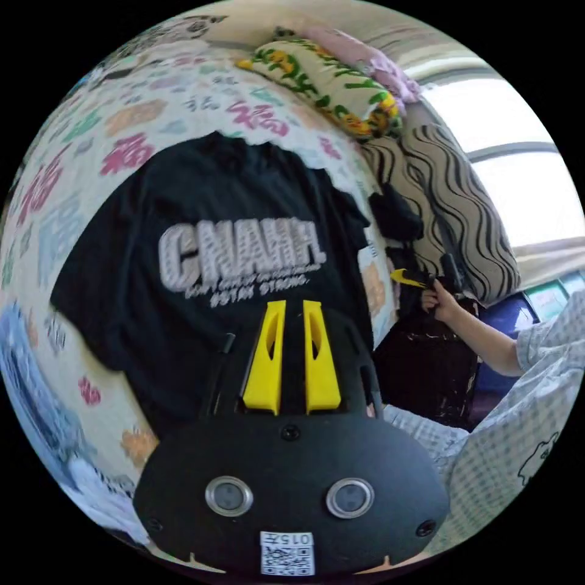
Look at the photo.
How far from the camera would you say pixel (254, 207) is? It's 32.1 centimetres away.
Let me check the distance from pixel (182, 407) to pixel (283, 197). Approximately 47.2 centimetres.
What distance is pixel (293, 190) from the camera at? It's roughly 37.5 centimetres from the lens.
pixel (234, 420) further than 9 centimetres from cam No
